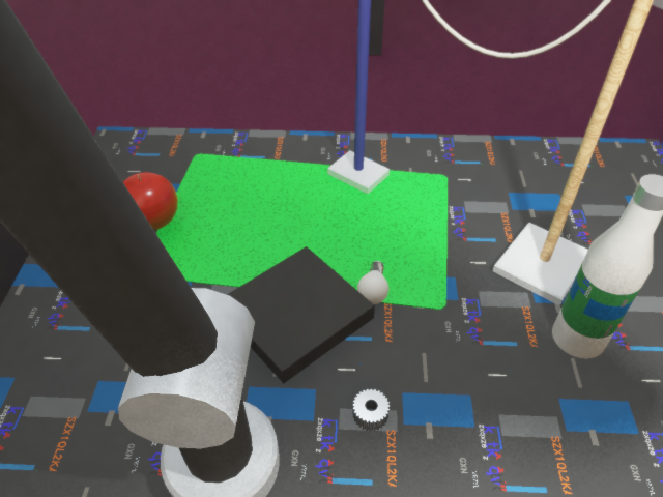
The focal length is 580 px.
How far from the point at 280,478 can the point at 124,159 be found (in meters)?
0.57

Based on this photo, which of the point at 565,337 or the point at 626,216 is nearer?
the point at 626,216

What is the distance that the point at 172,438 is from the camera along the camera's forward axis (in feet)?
1.44

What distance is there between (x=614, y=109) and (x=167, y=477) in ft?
7.01

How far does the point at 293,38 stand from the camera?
2.54 m

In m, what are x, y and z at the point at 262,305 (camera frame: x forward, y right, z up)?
(0.681, -0.080, -0.067)

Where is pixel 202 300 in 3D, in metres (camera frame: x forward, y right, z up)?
(0.443, -0.098, -0.040)

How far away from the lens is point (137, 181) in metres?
0.76

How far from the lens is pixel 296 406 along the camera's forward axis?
0.62 m

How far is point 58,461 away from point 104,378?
0.10 metres

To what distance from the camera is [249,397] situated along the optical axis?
63.1cm

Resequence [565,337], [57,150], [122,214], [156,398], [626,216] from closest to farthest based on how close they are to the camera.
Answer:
[57,150], [122,214], [156,398], [626,216], [565,337]

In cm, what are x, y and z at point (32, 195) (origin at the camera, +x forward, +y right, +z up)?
(28.5, -14.6, 2.6)

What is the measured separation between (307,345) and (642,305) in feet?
1.36

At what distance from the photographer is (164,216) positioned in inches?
30.31

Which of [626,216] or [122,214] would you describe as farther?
[626,216]

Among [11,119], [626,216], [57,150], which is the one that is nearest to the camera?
[11,119]

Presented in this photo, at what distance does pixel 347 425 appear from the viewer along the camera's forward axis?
0.61 meters

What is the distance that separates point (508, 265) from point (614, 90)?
25.1 cm

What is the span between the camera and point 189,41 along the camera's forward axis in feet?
8.28

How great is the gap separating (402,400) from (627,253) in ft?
0.88

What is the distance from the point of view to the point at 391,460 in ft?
1.91
